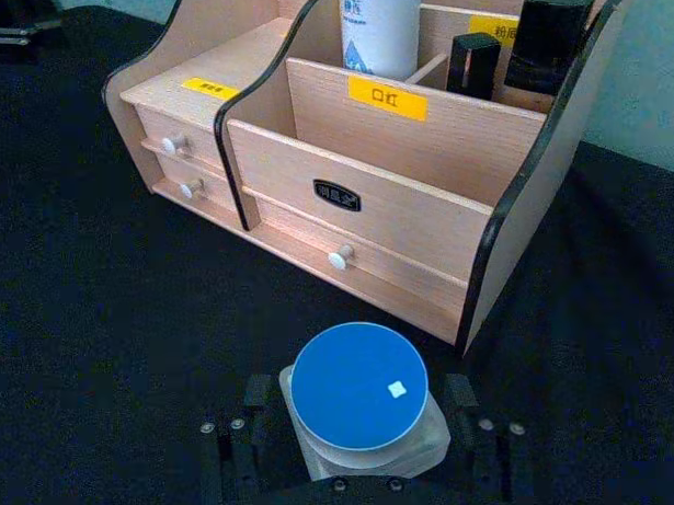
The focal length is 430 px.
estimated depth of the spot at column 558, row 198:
12.2in
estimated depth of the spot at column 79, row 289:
11.4in
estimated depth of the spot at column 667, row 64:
11.9in
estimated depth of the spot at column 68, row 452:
8.5in
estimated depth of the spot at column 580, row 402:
8.2in
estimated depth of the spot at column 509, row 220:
7.0in
